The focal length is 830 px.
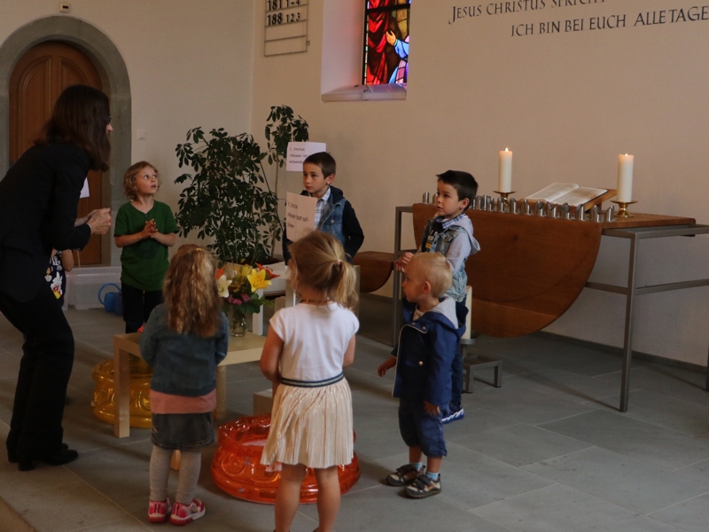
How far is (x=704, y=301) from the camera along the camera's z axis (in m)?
5.21

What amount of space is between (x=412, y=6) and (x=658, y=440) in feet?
14.6

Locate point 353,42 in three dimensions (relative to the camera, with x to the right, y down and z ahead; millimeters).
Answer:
(-14, -2200, 8152)

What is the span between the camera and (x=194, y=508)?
9.31 feet

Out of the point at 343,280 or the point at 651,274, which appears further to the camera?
the point at 651,274

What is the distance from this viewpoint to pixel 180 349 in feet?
9.19

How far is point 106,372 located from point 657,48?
3877 millimetres

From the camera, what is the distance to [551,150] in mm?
5971

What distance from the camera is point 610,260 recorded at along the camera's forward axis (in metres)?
5.64

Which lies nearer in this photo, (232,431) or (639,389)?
(232,431)

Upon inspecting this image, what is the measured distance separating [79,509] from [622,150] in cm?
414

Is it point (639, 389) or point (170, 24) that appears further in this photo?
point (170, 24)

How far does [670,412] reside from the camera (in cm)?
435

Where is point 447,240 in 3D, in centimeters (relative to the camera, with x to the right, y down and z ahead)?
(44, -12, 400)

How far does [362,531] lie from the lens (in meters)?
2.79

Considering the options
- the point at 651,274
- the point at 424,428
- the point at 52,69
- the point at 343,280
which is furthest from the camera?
the point at 52,69

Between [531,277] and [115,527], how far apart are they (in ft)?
8.92

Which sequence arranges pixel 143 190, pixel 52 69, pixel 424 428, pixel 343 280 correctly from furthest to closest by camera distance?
pixel 52 69
pixel 143 190
pixel 424 428
pixel 343 280

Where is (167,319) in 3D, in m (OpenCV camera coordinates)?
(-0.63, 0.18, 2.79)

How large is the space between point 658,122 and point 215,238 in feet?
14.2

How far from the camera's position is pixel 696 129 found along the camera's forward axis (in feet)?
16.9

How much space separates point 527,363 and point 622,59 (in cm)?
208

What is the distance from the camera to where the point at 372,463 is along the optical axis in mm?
3432
